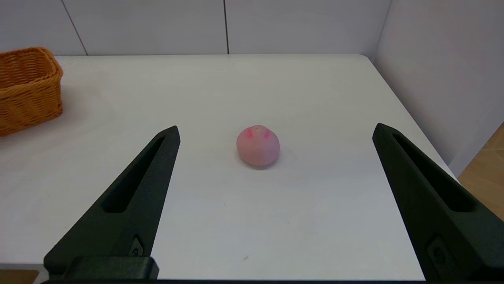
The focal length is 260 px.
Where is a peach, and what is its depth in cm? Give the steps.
Position in the image: (257, 144)
Opposite edges: (238, 152), (279, 142)
Size in the image = sqrt((279 - 238)^2 + (152 - 142)^2) = 42 px
True size: about 5.9 cm
Distance = focal length * true size / size in the image = 260 * 5.9 / 42 = 36.5 cm
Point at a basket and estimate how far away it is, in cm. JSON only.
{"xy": [28, 86], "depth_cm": 41.0}
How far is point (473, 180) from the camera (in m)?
1.068
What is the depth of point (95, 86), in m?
0.570
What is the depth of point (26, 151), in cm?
40.6
